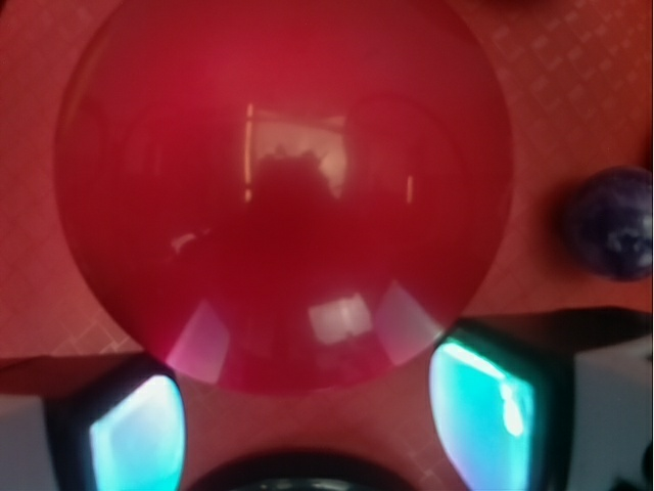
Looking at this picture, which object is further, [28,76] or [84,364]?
[28,76]

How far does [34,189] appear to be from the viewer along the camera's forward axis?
83mm

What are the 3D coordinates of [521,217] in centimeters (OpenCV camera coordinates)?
(5.6, -0.9, 8.8)

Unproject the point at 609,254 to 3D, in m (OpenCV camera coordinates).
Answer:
(0.065, 0.001, 0.068)

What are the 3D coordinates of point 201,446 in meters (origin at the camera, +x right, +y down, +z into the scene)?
(-0.029, 0.053, 0.088)

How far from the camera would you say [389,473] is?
0.090 metres

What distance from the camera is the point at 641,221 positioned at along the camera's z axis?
0.209 feet

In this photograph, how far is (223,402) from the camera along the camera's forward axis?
88 millimetres

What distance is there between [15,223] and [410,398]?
0.380 feet

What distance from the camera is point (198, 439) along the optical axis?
88mm

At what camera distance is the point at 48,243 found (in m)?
0.084

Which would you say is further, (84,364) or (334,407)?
(334,407)

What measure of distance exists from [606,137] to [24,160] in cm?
16.0

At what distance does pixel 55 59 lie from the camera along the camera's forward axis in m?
0.081

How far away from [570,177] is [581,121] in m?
0.017

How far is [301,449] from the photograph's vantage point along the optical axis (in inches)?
3.52

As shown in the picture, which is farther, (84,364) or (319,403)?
(319,403)

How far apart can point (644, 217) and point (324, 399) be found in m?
0.085

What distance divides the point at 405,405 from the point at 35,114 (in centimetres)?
12.6

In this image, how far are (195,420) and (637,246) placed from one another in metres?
0.112

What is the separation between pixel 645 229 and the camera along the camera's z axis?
6.3cm
